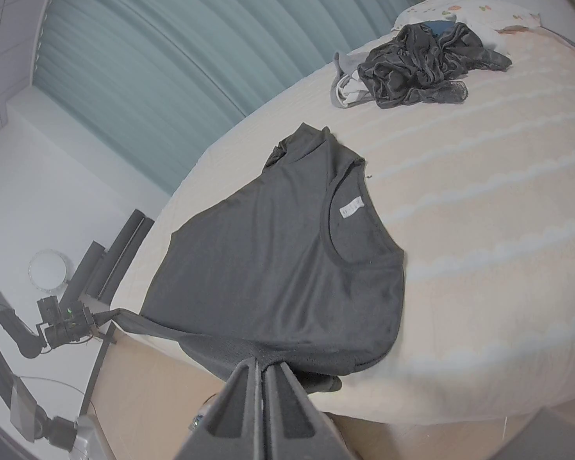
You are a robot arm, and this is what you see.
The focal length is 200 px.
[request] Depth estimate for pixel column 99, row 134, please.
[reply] Around 1.727 metres.
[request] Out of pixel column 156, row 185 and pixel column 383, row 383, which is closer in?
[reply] Pixel column 383, row 383.
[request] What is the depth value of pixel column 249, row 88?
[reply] Around 1.472 metres.
